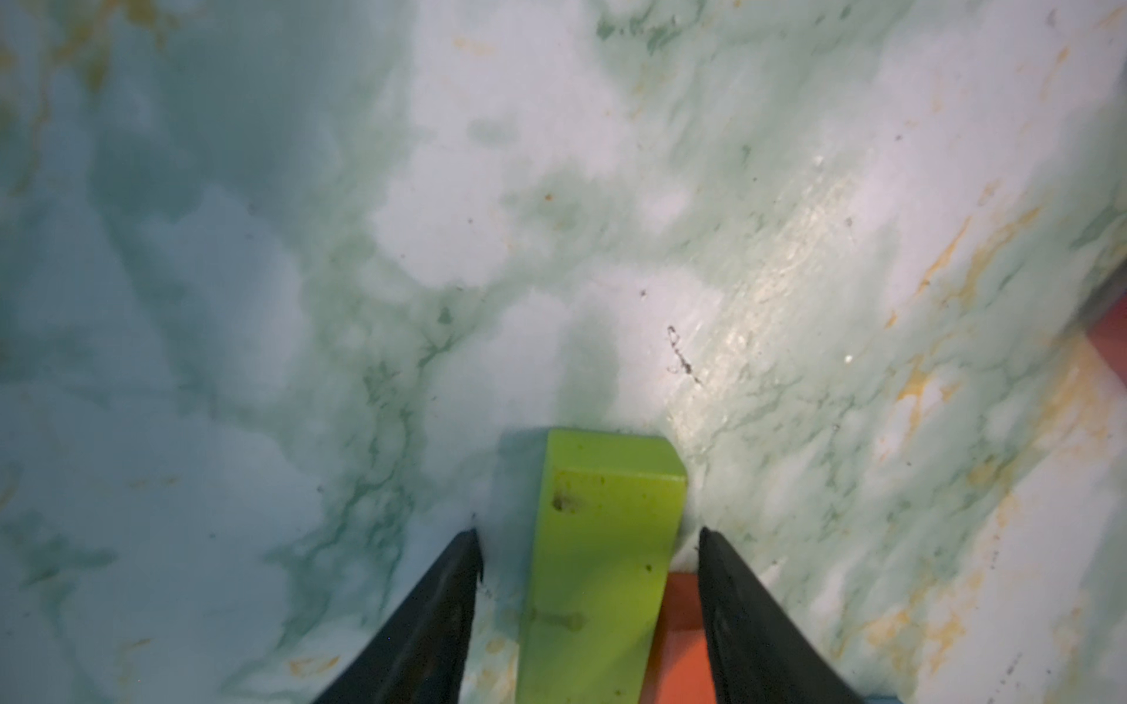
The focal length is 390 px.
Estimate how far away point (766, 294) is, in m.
0.089
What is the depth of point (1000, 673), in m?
0.128
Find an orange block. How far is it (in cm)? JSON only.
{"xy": [678, 673], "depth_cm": 9.2}
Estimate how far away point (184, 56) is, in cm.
6.7
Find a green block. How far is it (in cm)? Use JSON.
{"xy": [612, 487], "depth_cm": 7.8}
